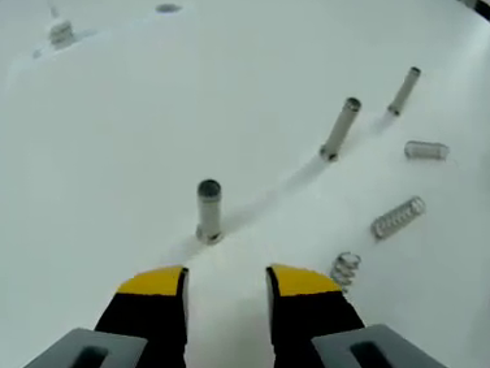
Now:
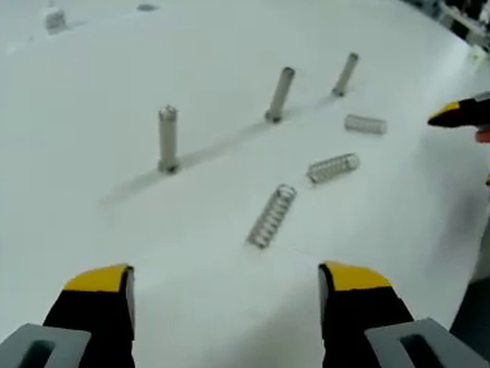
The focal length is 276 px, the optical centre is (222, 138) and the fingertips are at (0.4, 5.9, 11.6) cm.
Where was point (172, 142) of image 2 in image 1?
[215, 216]
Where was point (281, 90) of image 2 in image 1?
[342, 124]
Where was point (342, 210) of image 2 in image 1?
[406, 267]
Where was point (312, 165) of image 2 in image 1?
[377, 220]
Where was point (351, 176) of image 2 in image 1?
[416, 222]
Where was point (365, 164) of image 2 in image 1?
[429, 204]
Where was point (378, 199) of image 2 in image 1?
[442, 247]
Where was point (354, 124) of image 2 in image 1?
[414, 151]
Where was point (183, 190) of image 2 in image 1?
[230, 260]
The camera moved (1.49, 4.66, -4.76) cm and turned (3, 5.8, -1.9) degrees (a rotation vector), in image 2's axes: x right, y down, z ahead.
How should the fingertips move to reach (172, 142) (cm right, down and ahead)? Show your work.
Same point in image 1: (215, 216)
Lens distortion: small
With the camera's turn undone = (215, 216) rotated by (-3, -5.8, 1.9) degrees = (184, 232)
Parallax in y = 232 - 142 = 90 px
Pixels from centre = 232 - 138 = 94 px
Depth = (focal length * move down - pixels from centre * move ahead) / parallax = (276 * 4.66 - 94 * (-4.76)) / 90 = (1286.16 - (-447.44)) / 90 = 1733.6 / 90 = 19.3 cm
Right of the camera = (x - centre x) * depth / focal length = (172 - 222) * 19.3 / 276 = -3.5 cm
Down from the camera = (y - centre y) * depth / focal length = (142 - 138) * 19.3 / 276 = 0.3 cm
From the fingertips = (right, down, depth) - fingertips = (-3.5, 0.3, 19.3) - (0.4, 5.9, 11.6) = (-3.9, -5.6, 7.7) cm
Would closing now pinch that exact spot? no
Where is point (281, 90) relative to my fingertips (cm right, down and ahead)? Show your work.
Same point in image 1: (342, 124)
Lens distortion: small
With the camera's turn undone = (342, 124) rotated by (-3, -5.8, 1.9) degrees = (310, 142)
Parallax in y = 142 - 90 = 52 px
Pixels from centre = 142 - 138 = 4 px
Depth = (focal length * move down - pixels from centre * move ahead) / parallax = (276 * 4.66 - 4 * (-4.76)) / 52 = (1286.16 - (-19.04)) / 52 = 1305.2 / 52 = 25.1 cm
Right of the camera ≈ 5.6 cm
Down from the camera ≈ -4.5 cm
From the fingertips = (right, down, depth) - fingertips = (5.6, -4.5, 25.1) - (0.4, 5.9, 11.6) = (5.2, -10.4, 13.5) cm
Would closing now pinch that exact spot? no
